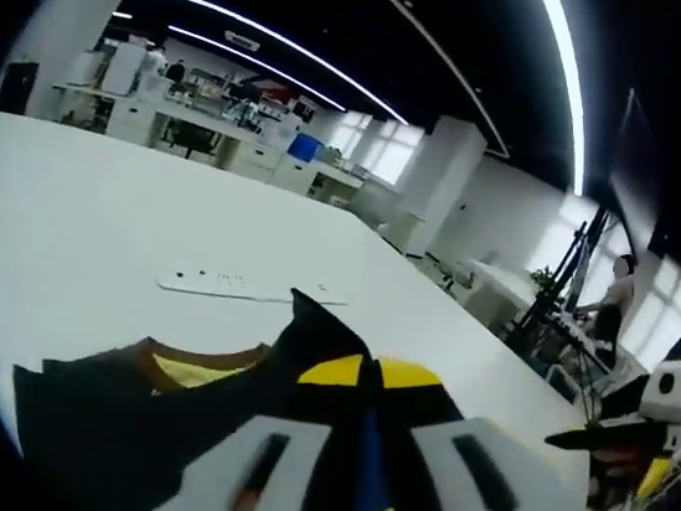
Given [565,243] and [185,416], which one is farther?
[565,243]

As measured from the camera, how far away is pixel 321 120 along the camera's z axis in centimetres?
593.0

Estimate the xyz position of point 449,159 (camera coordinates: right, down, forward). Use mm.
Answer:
(1805, -1616, 3906)

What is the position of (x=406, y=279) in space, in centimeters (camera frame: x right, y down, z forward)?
(17.8, 6.6, 69.5)

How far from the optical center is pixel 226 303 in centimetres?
29.4

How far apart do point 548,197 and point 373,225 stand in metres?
3.70

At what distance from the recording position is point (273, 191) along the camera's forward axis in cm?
86.2

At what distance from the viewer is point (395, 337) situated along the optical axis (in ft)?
1.33

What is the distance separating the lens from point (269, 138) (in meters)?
2.15

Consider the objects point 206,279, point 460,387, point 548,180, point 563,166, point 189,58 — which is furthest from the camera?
point 189,58

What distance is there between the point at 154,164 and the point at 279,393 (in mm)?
658

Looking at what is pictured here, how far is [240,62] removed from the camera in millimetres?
4711

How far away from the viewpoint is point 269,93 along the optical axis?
5319mm

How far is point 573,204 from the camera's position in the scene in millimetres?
3214

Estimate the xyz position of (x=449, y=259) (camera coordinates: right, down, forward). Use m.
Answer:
(2.124, 0.092, 4.809)

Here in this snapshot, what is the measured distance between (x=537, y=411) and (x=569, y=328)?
31.6cm

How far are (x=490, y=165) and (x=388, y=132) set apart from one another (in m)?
2.48

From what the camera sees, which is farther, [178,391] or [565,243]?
[565,243]

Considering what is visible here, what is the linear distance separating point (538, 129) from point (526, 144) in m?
0.71

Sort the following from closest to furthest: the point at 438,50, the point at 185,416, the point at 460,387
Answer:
the point at 185,416
the point at 460,387
the point at 438,50

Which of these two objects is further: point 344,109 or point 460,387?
point 344,109

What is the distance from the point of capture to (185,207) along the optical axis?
17.34 inches

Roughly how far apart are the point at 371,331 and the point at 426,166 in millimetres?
4416
